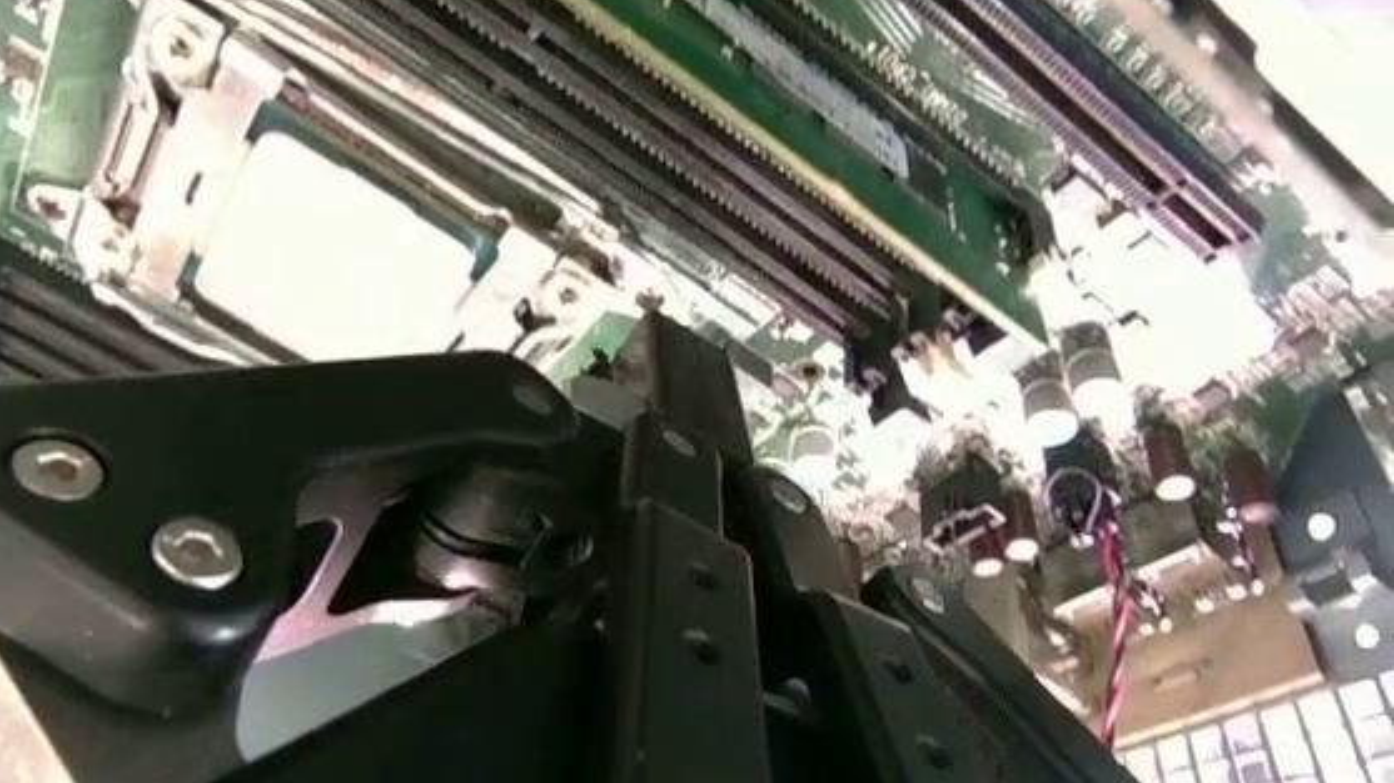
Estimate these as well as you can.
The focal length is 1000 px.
Teleop here, how wide is the cpu so I can set the jaws? -> around 4.3 centimeters
Estimate the camera's range to the cpu. -> around 16.4 centimeters
